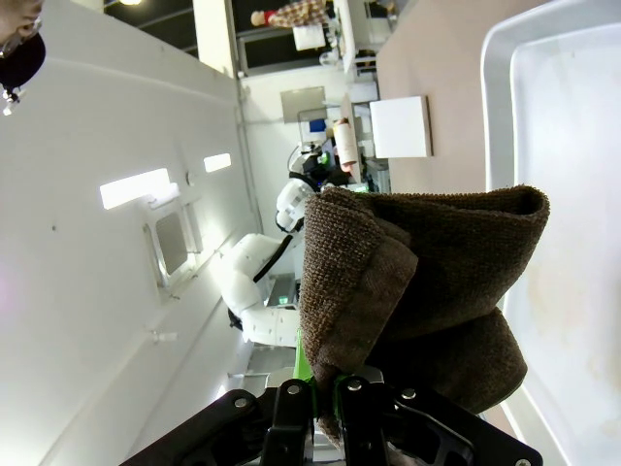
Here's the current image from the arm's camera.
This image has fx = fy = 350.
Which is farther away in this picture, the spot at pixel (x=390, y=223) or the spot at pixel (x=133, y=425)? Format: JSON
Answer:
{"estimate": "spot at pixel (x=133, y=425)"}
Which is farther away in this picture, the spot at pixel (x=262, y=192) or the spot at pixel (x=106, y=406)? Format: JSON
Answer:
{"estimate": "spot at pixel (x=262, y=192)"}
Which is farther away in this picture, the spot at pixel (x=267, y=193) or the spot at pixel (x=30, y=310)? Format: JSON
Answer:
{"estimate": "spot at pixel (x=267, y=193)"}
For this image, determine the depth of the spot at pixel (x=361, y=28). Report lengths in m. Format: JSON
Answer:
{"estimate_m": 1.55}
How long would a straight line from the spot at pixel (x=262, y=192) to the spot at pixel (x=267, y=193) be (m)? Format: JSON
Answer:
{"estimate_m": 0.09}
